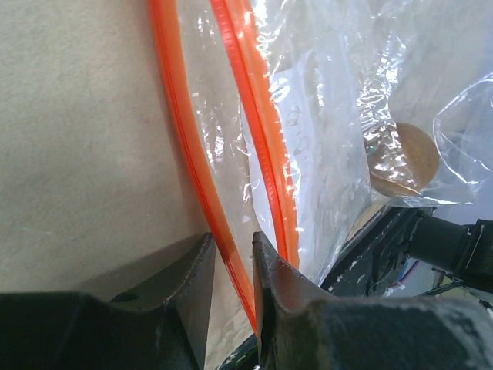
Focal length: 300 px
gripper lateral delta to the zip strip near <163, 13> (inches) ... 0.8 to the left
fingers to the zip strip near <163, 13> forward along the approach axis (inches) ... 1.2
